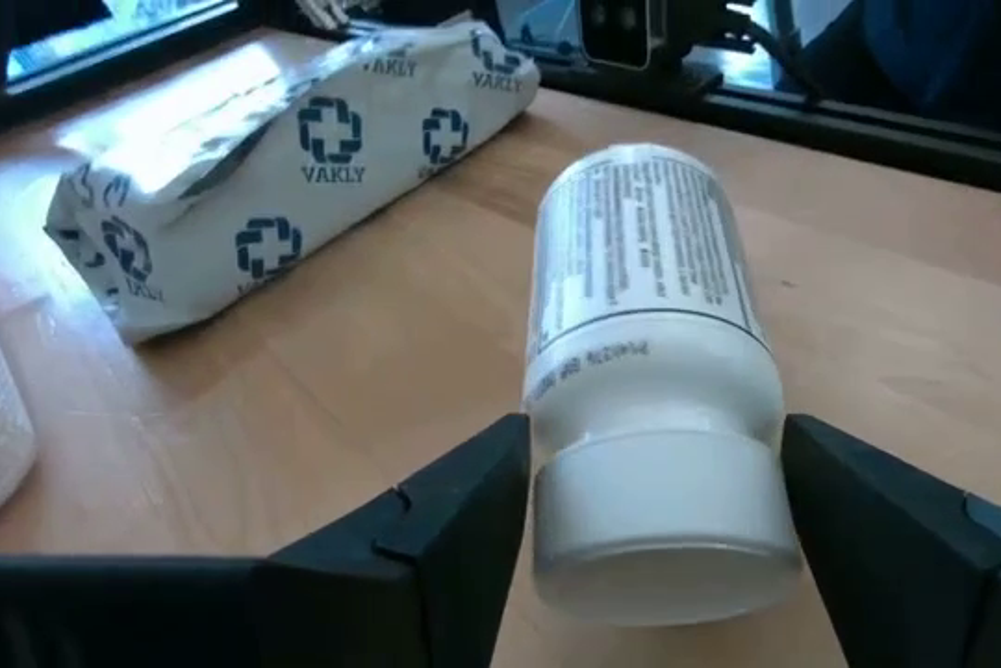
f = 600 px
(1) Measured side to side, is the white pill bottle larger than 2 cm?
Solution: yes
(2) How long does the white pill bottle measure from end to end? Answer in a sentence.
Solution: I'd guess 9.9 cm.
